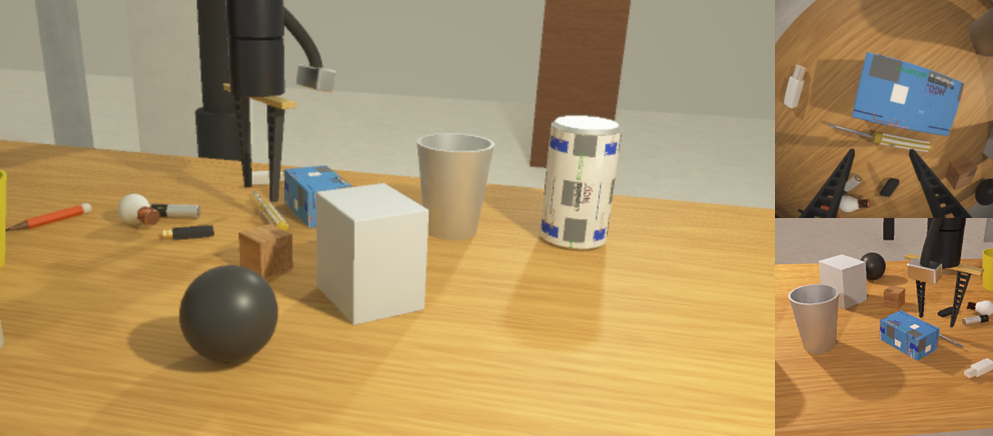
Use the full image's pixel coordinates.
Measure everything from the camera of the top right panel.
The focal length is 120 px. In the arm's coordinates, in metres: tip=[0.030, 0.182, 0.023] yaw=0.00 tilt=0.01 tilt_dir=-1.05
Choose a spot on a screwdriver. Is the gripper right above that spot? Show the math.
Screwdriver: at (890, 139)
Where the gripper would land: (881, 143)
Gap right in the image ~ 0.010 m
Gap up in the image ~ 0.008 m
Image right, in the arm's axes = (cos(yaw), sin(yaw)) = (cos(0.00), sin(0.00)) = (1.000, 0.000)
Image up, in the arm's axes = (-sin(yaw), cos(yaw)) = (0.000, 1.000)
Move = gap right * image right + gap up * image up = 0.010 * (1.000, 0.000) + 0.008 * (0.000, 1.000) = (0.010, 0.008) m
Goal = tip + move = (0.030, 0.182) + (0.010, 0.008) = (0.040, 0.190) m
Distance to move = sqrt(0.010**2 + 0.008**2) = 0.013 m
Lined up (within 0.02 m)? 0.013 < 0.02, so yes
